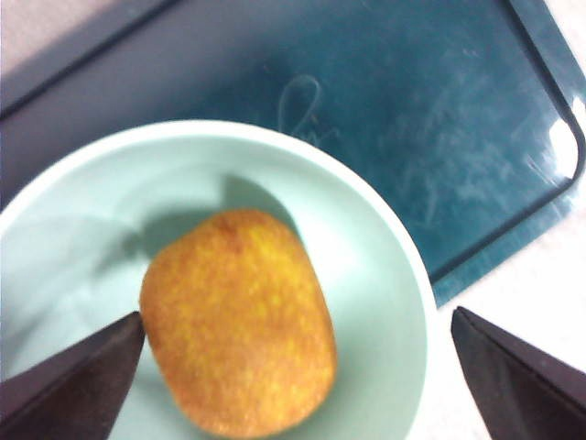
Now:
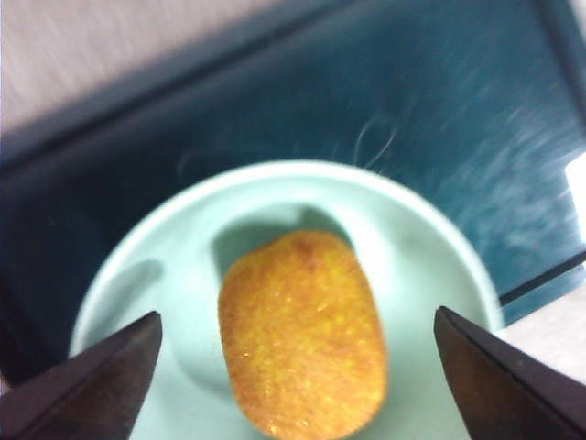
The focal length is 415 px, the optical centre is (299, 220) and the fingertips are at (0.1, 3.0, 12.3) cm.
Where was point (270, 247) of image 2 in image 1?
[190, 234]
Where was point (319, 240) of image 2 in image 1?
[243, 218]
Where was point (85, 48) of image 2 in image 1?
out of view
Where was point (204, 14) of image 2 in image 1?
out of view
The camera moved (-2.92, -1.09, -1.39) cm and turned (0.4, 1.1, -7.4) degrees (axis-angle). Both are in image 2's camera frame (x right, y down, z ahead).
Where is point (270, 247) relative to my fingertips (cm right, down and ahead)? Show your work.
In image 1: (190, 234)
Lens distortion: small
With the camera's turn undone = (190, 234) rotated by (-0.4, -1.1, 7.4) degrees = (180, 222)
Parallax in x = 180 − 270 = -90 px
Pixels from centre = 180 − 299 = -119 px
Depth = (focal length × move right − pixels from centre × move ahead) / parallax = (415 × (-2.92) − (-119) × (-1.39)) / (-90) = (-1211.8 − 165.41) / (-90) = -1377.21 / (-90) = 15.3 cm
Right of the camera = (x − centre x) × depth / focal length = (270 − 299) × 15.3 / 415 = -1.1 cm
Down from the camera = (y − centre y) × depth / focal length = (247 − 220) × 15.3 / 415 = 1.0 cm
From the fingertips = (right, down, depth) − fingertips = (-1.1, 1.0, 15.3) − (0.1, 3.0, 12.3) = (-1.2, -2.0, 3.0) cm
Is that point where the fingertips would close? no
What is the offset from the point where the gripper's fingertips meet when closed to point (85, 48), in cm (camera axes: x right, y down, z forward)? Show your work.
In image 1: out of view, so can't triangulate
Depth ≈ 16.3 cm
Right of the camera = (x − centre x) × depth / focal length = (85 − 299) × 16.3 / 415 = -8.4 cm
Down from the camera = (y − centre y) × depth / focal length = (48 − 220) × 16.3 / 415 = -6.8 cm
From the fingertips = (right, down, depth) − fingertips = (-8.4, -6.8, 16.3) − (0.1, 3.0, 12.3) = (-8.5, -9.8, 4.0) cm
Is that point where the fingertips would close? no
